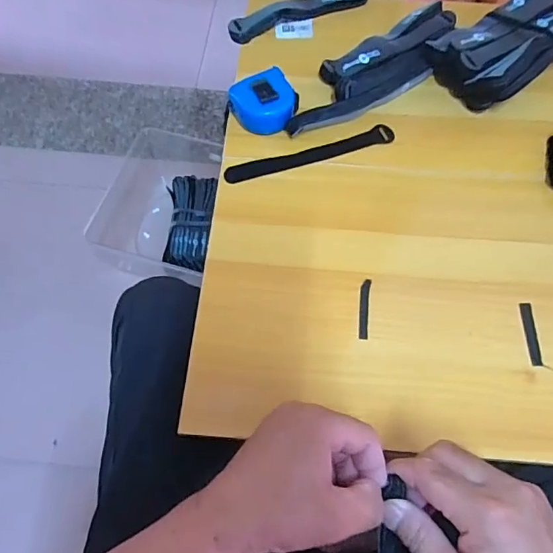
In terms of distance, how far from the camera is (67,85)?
126.5cm

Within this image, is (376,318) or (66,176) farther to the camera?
(66,176)

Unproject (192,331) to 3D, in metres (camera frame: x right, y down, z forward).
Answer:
(-0.078, 0.051, 0.444)

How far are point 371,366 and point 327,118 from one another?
28.5 cm

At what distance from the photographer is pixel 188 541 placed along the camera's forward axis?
265mm

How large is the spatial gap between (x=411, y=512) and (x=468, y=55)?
482mm

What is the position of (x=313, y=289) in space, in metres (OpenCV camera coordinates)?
(0.037, 0.013, 0.467)

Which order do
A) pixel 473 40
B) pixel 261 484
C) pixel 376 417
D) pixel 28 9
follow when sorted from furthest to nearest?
1. pixel 28 9
2. pixel 473 40
3. pixel 376 417
4. pixel 261 484

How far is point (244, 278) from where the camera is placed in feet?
1.531

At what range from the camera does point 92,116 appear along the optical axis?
3.963ft

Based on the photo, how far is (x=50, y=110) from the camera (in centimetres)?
122.2

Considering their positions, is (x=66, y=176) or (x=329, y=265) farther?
(x=66, y=176)

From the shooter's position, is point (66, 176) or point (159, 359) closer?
point (159, 359)

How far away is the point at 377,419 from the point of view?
0.405 m

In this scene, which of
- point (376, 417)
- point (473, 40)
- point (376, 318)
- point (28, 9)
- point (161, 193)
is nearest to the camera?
point (376, 417)

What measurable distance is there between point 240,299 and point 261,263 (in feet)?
0.147

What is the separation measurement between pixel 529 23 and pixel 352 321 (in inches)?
17.37

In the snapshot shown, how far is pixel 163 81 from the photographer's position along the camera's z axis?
4.168 ft

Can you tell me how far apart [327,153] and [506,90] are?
0.678 feet

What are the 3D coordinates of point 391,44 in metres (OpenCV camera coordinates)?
(0.141, -0.286, 0.588)

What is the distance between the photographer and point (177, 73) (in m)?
1.284

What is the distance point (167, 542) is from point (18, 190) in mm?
1066

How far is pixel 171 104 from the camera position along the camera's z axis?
1.233 m
